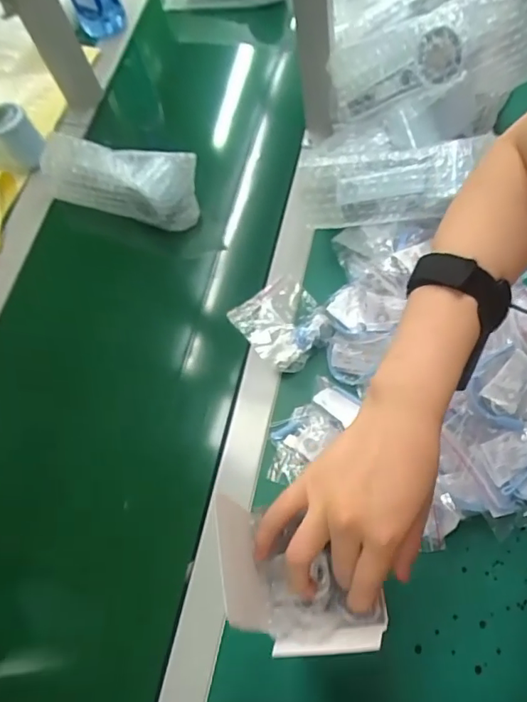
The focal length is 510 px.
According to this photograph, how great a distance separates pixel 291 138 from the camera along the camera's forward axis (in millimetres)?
1248

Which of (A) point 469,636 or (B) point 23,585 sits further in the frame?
(B) point 23,585

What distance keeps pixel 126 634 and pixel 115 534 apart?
0.593 feet

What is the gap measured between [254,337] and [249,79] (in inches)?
25.40

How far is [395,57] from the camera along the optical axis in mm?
575

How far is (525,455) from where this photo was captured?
450 mm

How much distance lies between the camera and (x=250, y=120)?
115.9 cm

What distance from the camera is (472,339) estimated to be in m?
0.307

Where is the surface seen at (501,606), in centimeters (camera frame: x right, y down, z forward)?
(21.6, 23.4, 41.2)

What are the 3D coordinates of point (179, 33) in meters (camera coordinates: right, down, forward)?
(-0.119, -0.487, 0.909)

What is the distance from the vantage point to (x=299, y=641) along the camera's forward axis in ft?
0.890

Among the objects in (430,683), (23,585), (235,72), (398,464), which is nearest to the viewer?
(398,464)

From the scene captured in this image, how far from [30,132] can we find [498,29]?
55.7 cm

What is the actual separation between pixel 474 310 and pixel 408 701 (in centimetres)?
34.3

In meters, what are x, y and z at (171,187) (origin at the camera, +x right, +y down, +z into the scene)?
(-0.098, -0.178, 0.639)

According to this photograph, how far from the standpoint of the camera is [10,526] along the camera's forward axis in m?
0.911

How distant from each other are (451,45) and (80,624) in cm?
101.0

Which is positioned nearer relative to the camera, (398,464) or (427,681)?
(398,464)

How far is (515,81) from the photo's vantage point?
56.8 cm

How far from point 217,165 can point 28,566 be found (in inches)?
37.46

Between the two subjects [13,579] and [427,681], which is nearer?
[427,681]

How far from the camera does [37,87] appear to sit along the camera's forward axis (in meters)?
0.806

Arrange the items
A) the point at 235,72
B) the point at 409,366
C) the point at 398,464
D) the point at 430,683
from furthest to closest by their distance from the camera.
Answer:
the point at 235,72 > the point at 430,683 > the point at 409,366 > the point at 398,464
